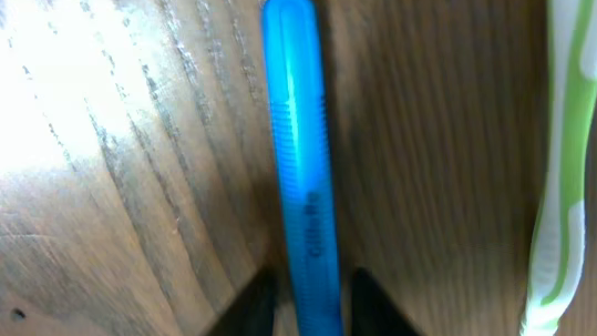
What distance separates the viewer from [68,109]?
75 millimetres

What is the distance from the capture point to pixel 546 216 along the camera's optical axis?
9.4 cm

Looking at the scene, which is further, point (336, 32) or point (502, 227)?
point (502, 227)

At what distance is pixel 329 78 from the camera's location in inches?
3.12

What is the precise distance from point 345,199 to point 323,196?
0.013 metres

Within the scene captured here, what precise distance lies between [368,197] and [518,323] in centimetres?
7.4

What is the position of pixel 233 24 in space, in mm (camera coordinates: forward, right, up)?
(73, -13, 29)

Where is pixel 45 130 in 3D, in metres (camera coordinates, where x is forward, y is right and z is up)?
(0.076, -0.054, 0.008)

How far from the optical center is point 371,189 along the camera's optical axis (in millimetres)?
91

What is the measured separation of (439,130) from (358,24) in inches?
1.28

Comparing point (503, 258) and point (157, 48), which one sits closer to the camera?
point (157, 48)

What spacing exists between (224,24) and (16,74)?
1.68 inches

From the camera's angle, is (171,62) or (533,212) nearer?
(171,62)

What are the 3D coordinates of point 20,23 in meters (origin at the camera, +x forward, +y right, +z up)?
(0.069, -0.054, 0.028)

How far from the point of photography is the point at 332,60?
0.078m

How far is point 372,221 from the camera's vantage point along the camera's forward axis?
94 millimetres

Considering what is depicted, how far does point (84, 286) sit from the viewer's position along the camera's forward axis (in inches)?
3.59

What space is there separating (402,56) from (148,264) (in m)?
0.079

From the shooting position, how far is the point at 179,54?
0.243 feet

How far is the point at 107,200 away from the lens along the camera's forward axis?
0.275ft

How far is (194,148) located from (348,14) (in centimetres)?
4.5
